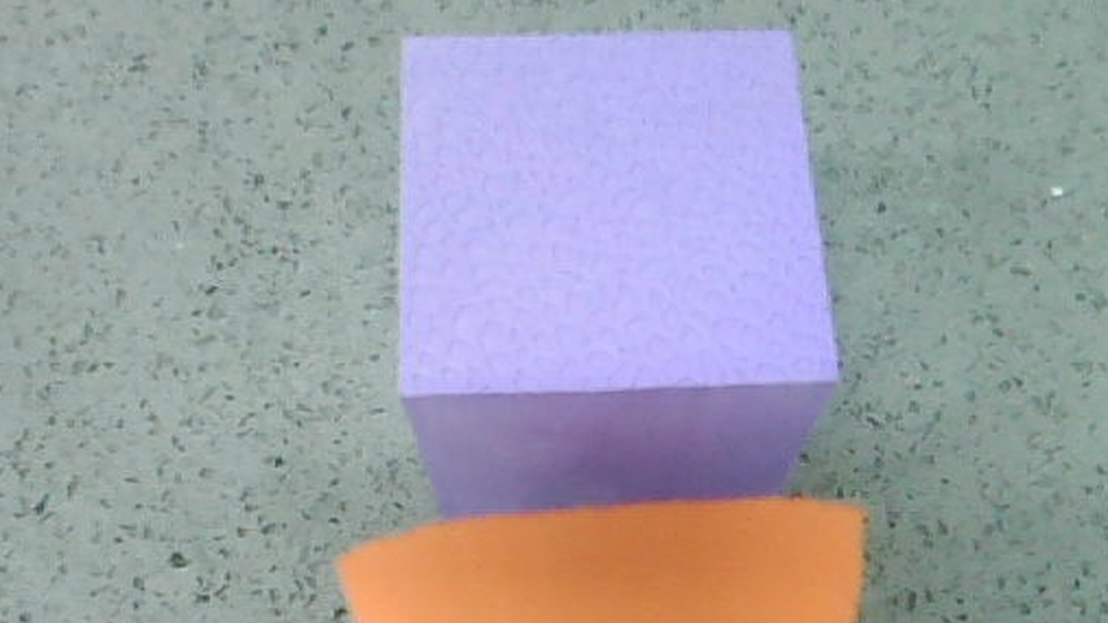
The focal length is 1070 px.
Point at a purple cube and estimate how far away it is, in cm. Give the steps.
Pixel: (619, 339)
Opposite edges: (403, 277), (824, 268)
Size in the image = √((824 − 403)² + (277 − 268)²) = 421 px
Actual size ≈ 5.9 cm
Depth = focal length × actual size ÷ size in the image = 1070 × 5.9 ÷ 421 = 15.0 cm
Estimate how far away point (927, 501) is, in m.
0.204
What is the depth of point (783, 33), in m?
0.167
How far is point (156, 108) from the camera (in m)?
0.232
